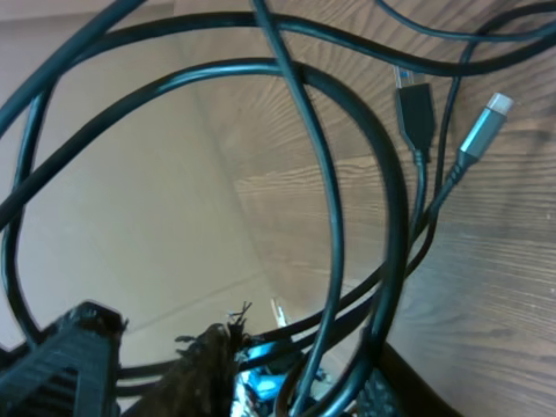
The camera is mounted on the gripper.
How far from the camera would you say point (487, 51) is, in centimetres? Number only.

22.6

Give the depth of point (148, 240) relative to the camera. (in centimetres) Number only.

81.3

i need the depth for point (475, 33)
(in centimetres) Number only.

22.8

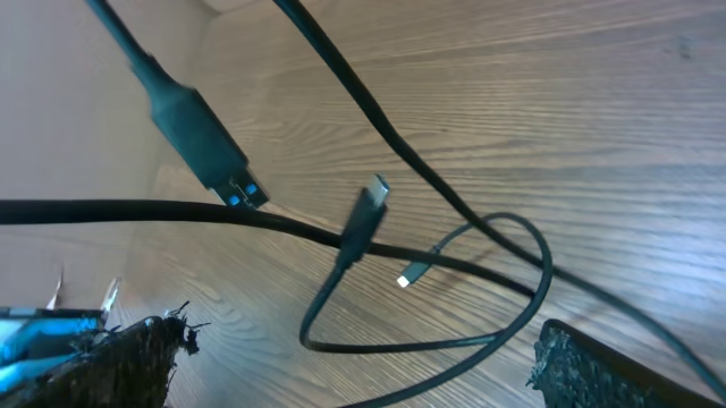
How far from the camera would you say point (629, 288) is, in centimetres? Number only.

24.0

Give the depth of point (690, 254) relative to the camera. (in centimetres) Number only.

22.4

i need the depth for point (489, 154)
(in centimetres) Number only.

32.8

